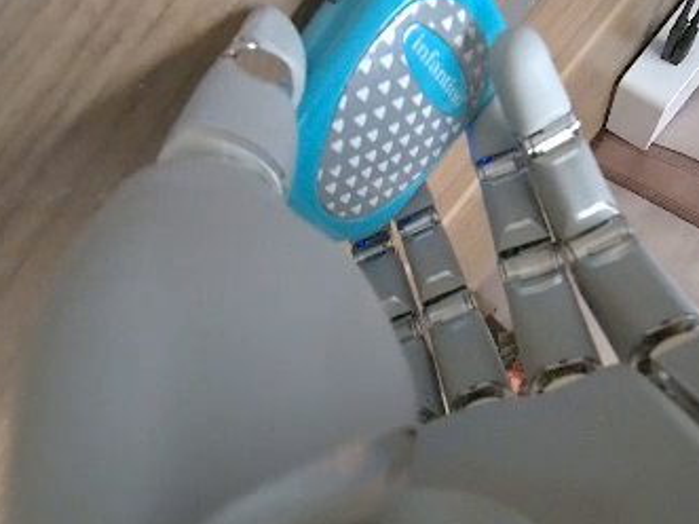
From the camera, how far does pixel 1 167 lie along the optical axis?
90 millimetres

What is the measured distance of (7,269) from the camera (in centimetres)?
10.1

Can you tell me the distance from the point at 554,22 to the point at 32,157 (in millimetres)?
193

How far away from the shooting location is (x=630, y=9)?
0.241 m

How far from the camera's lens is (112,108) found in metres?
0.097

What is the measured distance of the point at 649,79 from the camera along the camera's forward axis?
304mm

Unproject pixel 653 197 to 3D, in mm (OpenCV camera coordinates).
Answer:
(278, -53, 411)

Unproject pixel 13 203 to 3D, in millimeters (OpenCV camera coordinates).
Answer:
(-63, -10, 95)

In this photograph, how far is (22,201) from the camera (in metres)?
0.096

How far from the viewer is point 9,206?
0.311ft

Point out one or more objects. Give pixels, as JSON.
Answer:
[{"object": "blue flip phone", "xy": [393, 87]}]

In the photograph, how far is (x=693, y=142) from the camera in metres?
0.407
